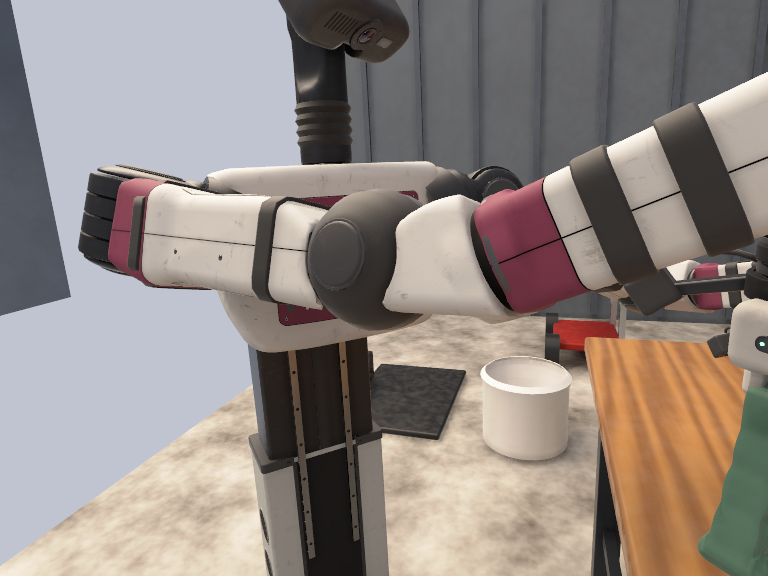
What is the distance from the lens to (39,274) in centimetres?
580.8

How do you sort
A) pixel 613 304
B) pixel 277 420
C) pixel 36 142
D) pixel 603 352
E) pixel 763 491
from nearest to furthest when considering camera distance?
pixel 763 491, pixel 277 420, pixel 603 352, pixel 613 304, pixel 36 142

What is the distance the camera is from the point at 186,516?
1.932 metres

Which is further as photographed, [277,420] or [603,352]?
[603,352]

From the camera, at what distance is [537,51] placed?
3830mm

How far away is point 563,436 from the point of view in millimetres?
2203

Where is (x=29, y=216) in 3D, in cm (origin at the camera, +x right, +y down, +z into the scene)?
(-421.1, -84.9, 567.9)

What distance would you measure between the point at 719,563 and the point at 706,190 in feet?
0.613

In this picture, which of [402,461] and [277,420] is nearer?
[277,420]

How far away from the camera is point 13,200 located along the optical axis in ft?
18.062

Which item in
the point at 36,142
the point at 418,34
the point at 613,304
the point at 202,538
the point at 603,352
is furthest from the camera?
the point at 36,142

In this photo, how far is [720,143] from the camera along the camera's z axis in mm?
174

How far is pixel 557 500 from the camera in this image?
6.274 feet

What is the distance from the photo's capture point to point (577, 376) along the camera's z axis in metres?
3.042

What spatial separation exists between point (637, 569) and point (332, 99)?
677mm

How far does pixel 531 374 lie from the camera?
2.476 meters

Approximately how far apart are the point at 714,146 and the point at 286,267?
221 mm

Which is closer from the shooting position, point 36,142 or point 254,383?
point 254,383

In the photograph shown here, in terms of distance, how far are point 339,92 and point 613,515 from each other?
143.2 centimetres

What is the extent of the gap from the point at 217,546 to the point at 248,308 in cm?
162.6

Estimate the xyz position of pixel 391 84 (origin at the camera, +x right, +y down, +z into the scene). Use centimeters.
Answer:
(6.7, -182.4, 428.5)

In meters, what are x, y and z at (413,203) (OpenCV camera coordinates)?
(0.017, -0.049, 0.275)

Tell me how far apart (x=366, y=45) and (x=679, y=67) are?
13.104 feet
